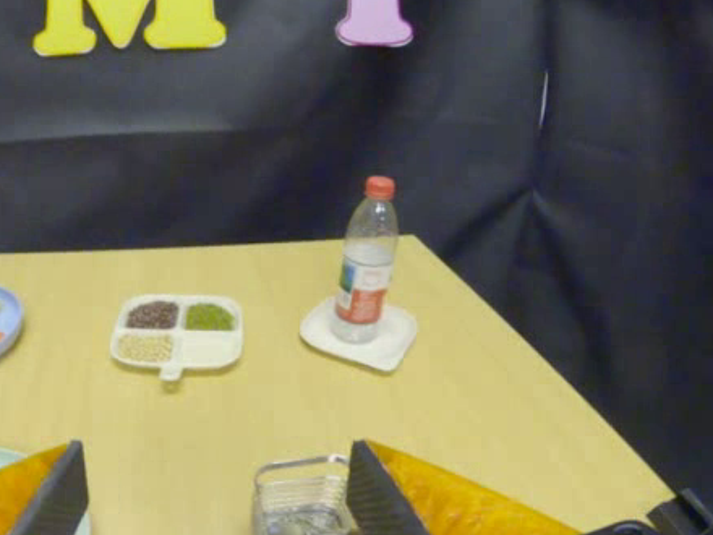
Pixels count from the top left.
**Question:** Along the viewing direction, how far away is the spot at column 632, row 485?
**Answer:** 43.6 centimeters

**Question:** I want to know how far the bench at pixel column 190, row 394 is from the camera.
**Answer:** 52.6 centimeters

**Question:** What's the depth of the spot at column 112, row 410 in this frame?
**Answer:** 47.8 centimeters

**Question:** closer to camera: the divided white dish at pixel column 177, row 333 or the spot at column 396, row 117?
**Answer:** The divided white dish at pixel column 177, row 333

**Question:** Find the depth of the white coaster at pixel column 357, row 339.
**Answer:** 63.7 centimeters

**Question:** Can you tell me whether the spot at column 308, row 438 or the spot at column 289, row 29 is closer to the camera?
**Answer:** The spot at column 308, row 438

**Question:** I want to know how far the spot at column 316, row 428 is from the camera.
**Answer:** 50.4 centimeters

